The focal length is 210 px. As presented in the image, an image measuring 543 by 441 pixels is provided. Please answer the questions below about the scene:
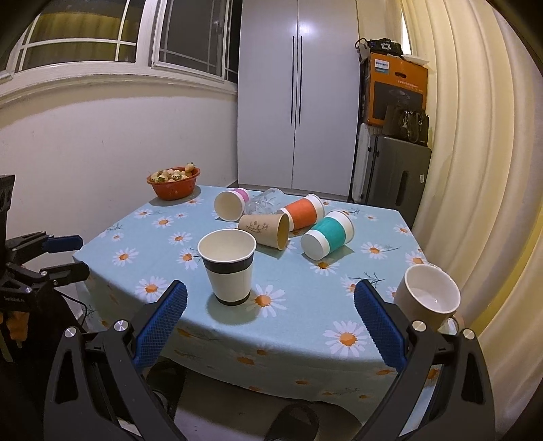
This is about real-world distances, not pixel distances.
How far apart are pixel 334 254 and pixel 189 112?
1173 millimetres

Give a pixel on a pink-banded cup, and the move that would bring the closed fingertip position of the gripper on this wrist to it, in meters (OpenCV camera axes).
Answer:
(231, 203), offset (-0.090, -0.088, 0.357)

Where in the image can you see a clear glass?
(264, 202)

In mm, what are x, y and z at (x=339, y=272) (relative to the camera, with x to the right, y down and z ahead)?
(125, 82, 348)

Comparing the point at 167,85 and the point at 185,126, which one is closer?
the point at 167,85

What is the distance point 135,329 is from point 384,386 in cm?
33.5

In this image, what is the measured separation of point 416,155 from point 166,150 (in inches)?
55.83

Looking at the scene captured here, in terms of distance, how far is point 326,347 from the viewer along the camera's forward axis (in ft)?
0.720

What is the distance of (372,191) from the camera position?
1.196 m

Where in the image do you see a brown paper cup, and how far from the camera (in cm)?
[264,228], 37.9 cm

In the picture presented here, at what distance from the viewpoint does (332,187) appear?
5.615 ft

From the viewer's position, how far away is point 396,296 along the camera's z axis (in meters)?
0.249

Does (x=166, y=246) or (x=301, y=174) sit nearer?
(x=166, y=246)

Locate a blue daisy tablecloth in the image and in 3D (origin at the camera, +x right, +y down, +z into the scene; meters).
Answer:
[305,305], at (0.053, 0.116, 0.283)

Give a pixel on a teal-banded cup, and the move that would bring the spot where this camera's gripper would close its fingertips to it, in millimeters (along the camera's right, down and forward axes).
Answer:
(327,237), offset (101, -16, 225)

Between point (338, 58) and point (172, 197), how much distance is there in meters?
1.588

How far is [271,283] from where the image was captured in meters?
0.325

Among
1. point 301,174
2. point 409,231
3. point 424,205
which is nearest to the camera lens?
point 409,231

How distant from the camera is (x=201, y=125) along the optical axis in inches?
48.13

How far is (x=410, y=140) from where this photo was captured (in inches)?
37.13

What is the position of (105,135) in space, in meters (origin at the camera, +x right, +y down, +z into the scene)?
(-0.641, -0.352, 0.572)

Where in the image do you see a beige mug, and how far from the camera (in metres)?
[429, 296], 0.234 metres

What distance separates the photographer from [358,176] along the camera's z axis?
4.925 feet
